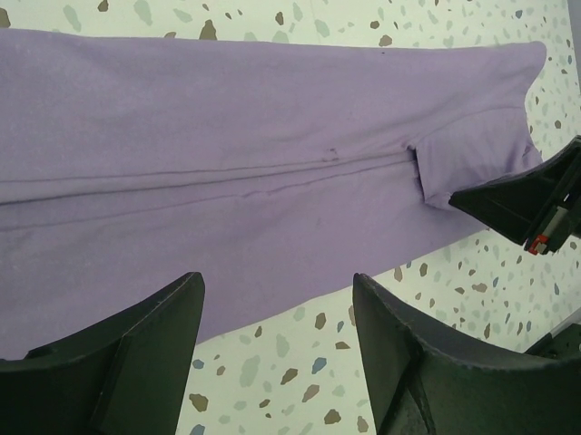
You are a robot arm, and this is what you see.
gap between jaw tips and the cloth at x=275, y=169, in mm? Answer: That's about 184mm.
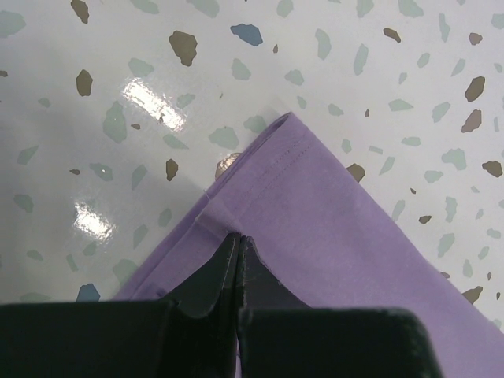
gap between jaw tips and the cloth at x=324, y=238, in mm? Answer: That's about 74mm.
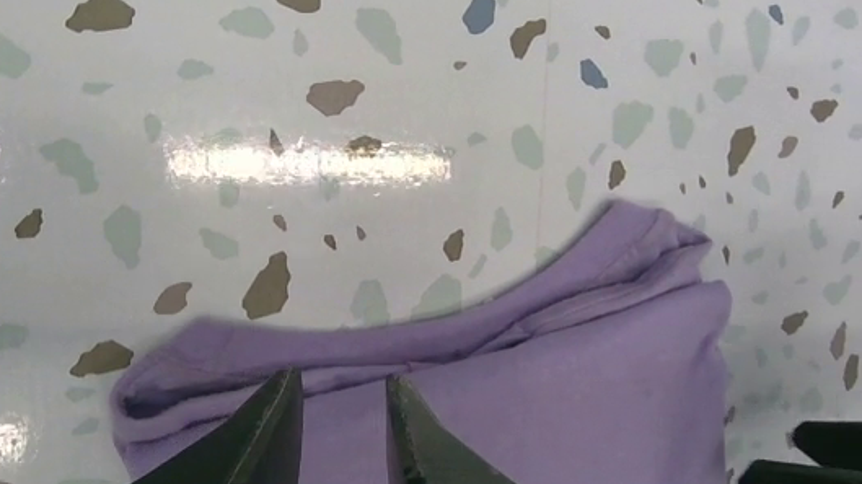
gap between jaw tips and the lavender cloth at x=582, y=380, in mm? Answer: That's about 145mm.
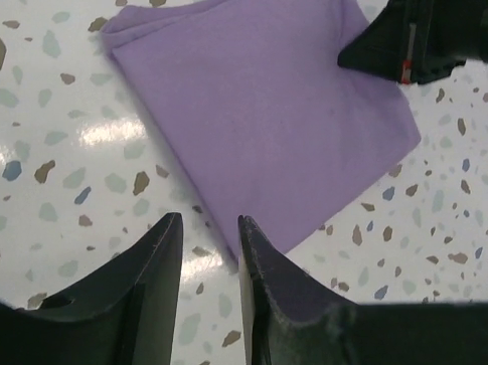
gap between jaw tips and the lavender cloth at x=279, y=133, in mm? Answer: That's about 218mm.
